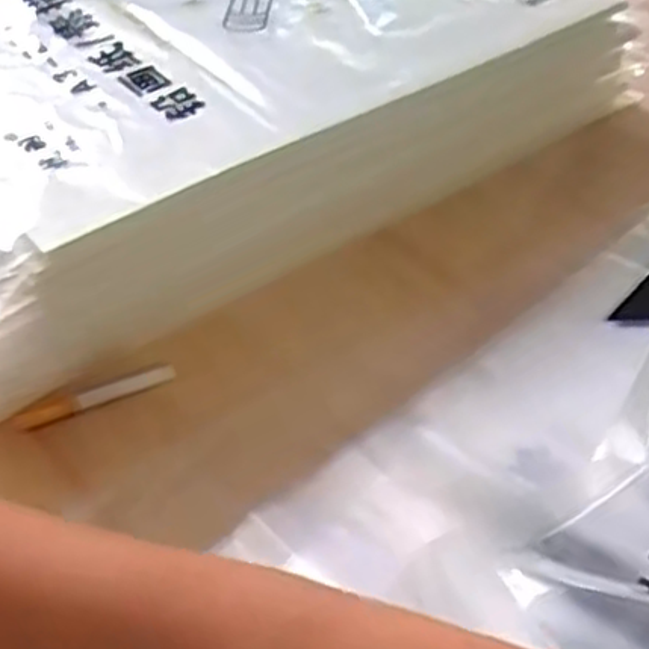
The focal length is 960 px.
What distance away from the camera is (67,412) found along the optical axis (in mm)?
473

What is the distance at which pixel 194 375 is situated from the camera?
49.2cm

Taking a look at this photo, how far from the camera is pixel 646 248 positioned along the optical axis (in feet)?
1.981

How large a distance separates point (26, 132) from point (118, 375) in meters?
0.136

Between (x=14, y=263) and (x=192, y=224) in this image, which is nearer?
(x=14, y=263)

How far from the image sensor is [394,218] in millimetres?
573

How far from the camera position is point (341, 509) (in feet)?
1.460

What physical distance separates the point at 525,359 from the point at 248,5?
27.0cm

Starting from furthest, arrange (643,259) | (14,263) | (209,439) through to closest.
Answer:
(643,259) > (209,439) > (14,263)

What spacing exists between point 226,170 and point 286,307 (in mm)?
89

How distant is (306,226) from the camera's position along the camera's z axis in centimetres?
53.3

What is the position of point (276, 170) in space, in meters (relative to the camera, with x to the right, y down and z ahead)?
(-0.026, -0.080, 0.500)

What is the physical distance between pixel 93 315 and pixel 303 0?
26.3 cm

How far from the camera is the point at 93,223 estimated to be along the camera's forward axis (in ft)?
1.435

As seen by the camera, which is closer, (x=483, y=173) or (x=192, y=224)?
(x=192, y=224)

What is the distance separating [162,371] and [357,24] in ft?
0.800

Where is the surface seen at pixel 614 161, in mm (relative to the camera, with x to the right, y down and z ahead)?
(199, -113, 702)

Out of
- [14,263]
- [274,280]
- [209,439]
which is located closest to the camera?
[14,263]

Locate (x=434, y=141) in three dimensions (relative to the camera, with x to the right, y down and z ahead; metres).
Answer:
(0.062, -0.105, 0.565)

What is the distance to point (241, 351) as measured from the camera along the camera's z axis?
50.4 cm

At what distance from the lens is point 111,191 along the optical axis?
0.451 meters

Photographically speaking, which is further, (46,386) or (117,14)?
(117,14)

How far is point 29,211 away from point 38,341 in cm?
6.1
